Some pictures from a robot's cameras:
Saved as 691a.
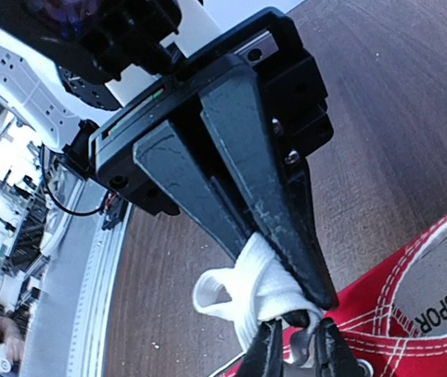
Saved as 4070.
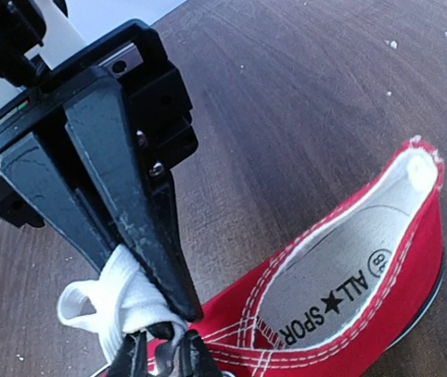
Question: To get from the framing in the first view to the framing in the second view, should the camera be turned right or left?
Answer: right

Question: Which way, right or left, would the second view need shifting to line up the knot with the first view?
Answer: right

